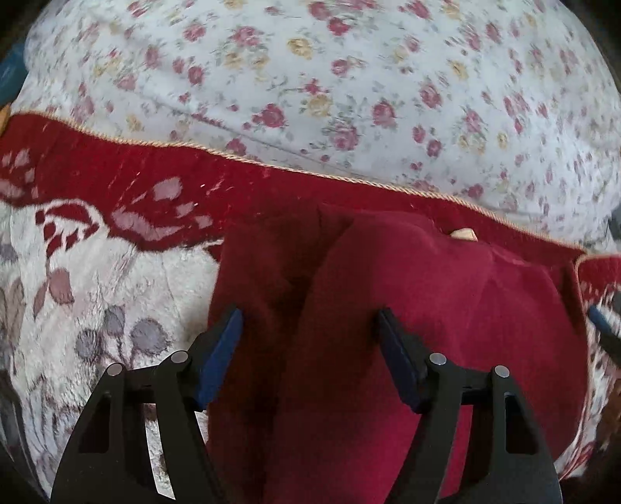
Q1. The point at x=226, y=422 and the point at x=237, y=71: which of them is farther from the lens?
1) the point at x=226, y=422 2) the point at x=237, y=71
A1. 2)

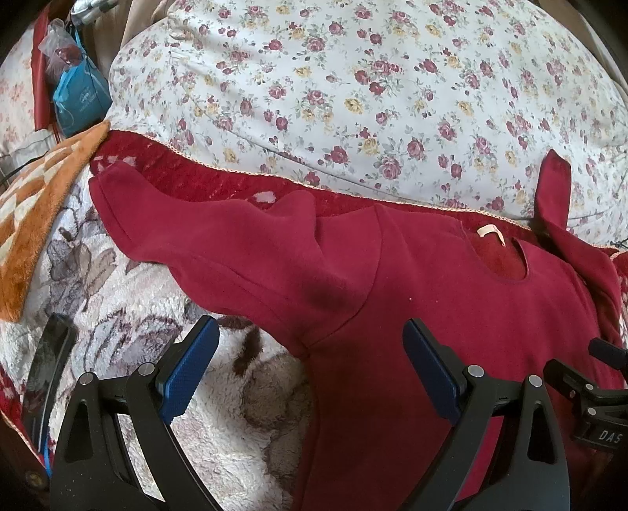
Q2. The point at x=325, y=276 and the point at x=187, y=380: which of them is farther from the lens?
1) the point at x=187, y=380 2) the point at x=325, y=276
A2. 2)

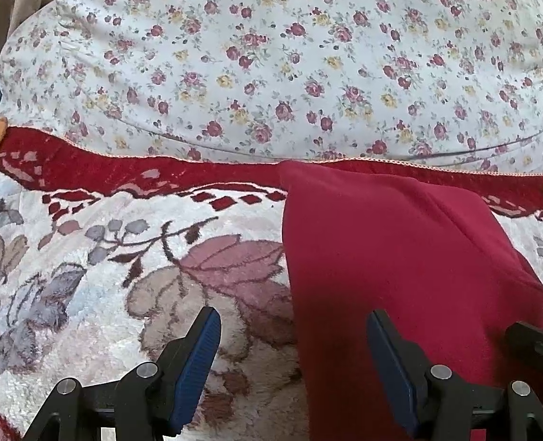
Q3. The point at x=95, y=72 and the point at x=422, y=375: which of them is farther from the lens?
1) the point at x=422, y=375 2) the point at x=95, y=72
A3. 2)

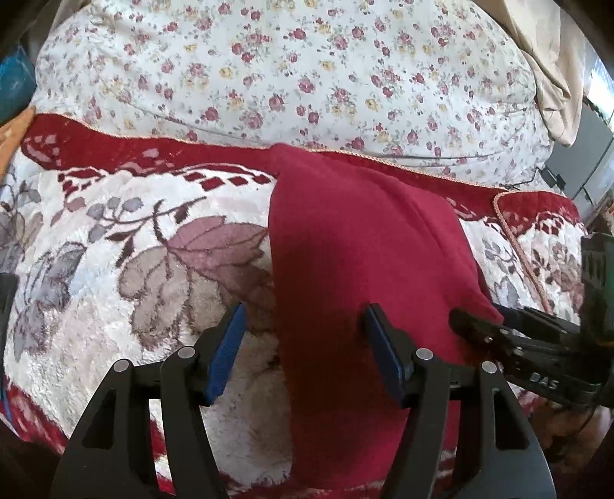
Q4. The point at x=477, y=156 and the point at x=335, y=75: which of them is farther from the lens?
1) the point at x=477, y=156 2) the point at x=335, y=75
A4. 1)

